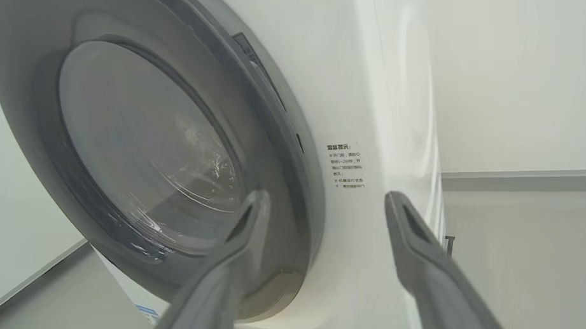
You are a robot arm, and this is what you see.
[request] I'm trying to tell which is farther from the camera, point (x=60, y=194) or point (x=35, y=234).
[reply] I think point (x=35, y=234).
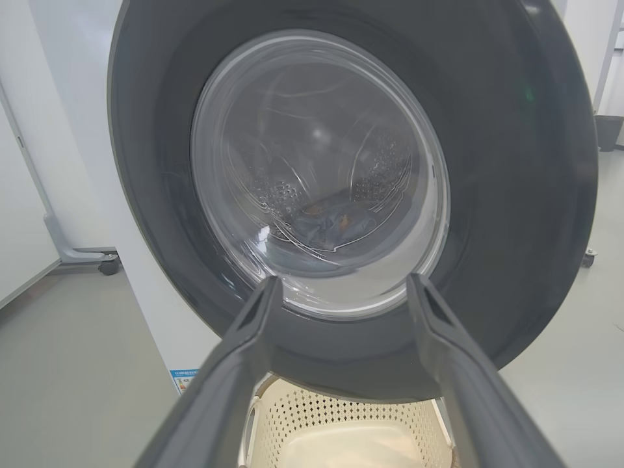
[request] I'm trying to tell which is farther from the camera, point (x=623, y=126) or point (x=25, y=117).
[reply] I think point (x=623, y=126).
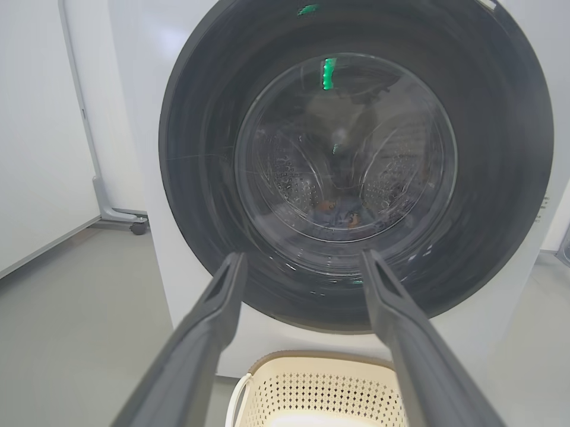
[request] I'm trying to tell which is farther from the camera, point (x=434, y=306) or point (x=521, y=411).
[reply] I think point (x=521, y=411).
